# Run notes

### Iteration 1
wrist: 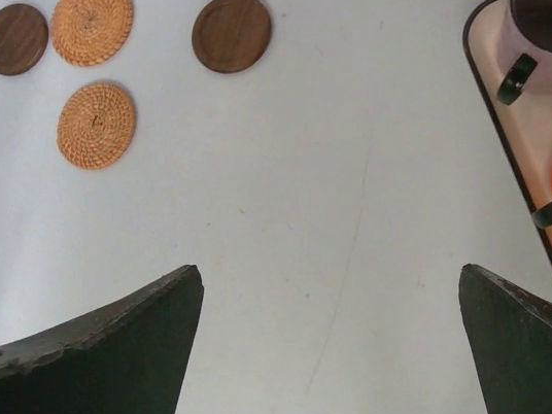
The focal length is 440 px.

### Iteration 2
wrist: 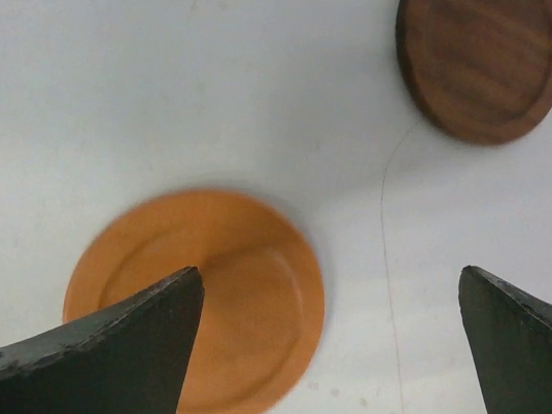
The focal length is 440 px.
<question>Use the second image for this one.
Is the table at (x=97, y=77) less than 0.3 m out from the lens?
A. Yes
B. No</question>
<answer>A</answer>
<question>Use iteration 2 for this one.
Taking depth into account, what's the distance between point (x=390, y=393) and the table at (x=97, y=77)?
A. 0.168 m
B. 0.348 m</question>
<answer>A</answer>
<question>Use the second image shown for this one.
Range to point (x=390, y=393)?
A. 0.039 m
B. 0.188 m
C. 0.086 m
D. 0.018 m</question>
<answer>B</answer>
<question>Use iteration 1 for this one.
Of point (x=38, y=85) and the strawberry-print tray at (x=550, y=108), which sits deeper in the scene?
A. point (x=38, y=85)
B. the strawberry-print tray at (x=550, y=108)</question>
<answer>A</answer>
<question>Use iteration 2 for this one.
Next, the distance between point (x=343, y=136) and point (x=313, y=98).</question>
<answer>0.019 m</answer>
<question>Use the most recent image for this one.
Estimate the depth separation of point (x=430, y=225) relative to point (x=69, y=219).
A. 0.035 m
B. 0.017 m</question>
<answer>A</answer>
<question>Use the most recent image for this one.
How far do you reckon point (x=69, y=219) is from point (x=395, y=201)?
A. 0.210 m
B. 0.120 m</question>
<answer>B</answer>
